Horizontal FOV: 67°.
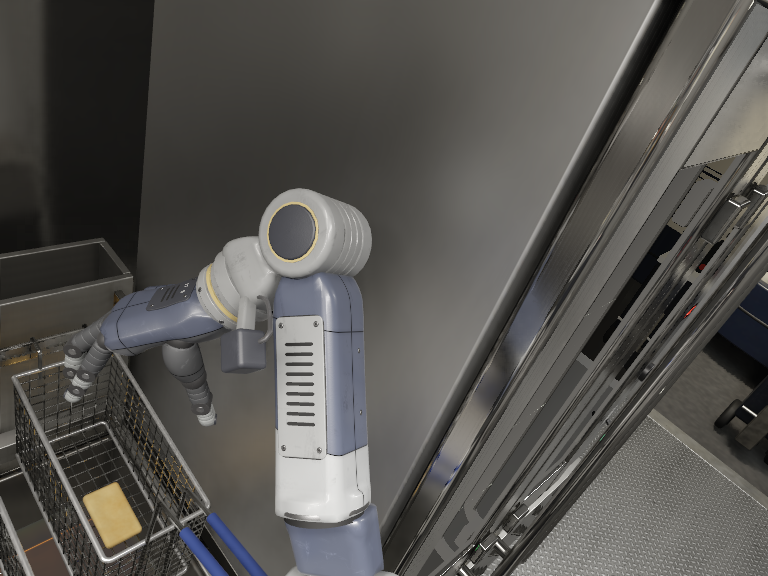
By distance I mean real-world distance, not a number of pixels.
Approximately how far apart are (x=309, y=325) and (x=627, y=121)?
246mm

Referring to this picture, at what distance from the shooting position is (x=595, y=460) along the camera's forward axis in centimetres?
77.3

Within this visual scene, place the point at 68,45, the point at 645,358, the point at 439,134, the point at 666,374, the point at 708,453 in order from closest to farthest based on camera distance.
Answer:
1. the point at 439,134
2. the point at 666,374
3. the point at 68,45
4. the point at 645,358
5. the point at 708,453

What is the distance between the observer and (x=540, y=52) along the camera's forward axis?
38.2 cm

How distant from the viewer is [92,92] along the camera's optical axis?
3.103 ft

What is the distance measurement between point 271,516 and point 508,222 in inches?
22.86

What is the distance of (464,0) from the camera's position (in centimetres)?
41.2

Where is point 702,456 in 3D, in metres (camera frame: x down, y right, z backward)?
(0.904, 1.709, -3.091)

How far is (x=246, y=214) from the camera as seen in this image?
673 millimetres

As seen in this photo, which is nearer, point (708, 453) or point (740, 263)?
point (740, 263)

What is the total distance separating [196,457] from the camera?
0.94 meters

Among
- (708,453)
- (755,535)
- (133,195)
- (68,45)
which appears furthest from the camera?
(708,453)

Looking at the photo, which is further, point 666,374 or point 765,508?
point 765,508

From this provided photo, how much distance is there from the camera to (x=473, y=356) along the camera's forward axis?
48.5 centimetres

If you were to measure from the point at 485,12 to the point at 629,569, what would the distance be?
256.5 cm

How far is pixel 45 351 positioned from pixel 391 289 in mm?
589

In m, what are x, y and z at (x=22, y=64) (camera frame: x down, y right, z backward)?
(-0.331, -0.536, -0.854)

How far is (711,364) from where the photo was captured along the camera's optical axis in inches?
200.32

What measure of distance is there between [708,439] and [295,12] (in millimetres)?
4619

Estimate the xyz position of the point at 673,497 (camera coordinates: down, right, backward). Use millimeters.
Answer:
(1011, 1398, -2781)

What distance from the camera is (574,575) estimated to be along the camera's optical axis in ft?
7.45

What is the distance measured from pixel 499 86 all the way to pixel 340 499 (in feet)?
1.01

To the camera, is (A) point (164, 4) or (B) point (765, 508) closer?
(A) point (164, 4)
